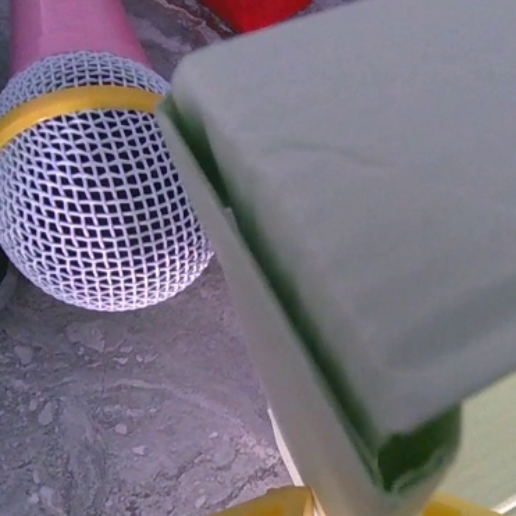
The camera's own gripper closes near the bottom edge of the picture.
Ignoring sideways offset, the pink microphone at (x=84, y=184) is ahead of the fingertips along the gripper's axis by 1.3in.
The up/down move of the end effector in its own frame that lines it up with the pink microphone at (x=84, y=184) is 1.9in up.
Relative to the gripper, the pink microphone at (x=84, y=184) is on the left.
